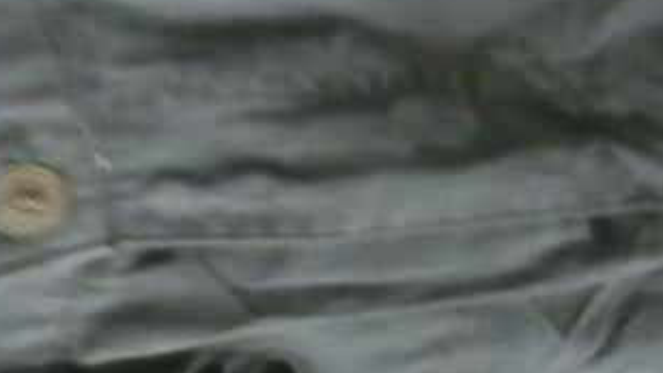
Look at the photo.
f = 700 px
The depth gap between point x=22, y=111 and the farther point x=345, y=363 is 5.0 cm.
Measured from the camera, point x=556, y=261 sits behind point x=384, y=48 by 4.0 cm.
Out of point x=509, y=141 and point x=140, y=65, closest to the camera is point x=140, y=65.
The camera sees point x=220, y=11 at a depth of 16.2 cm.
Taking depth into account, point x=140, y=65 and point x=345, y=363 are 10.3 cm apart.
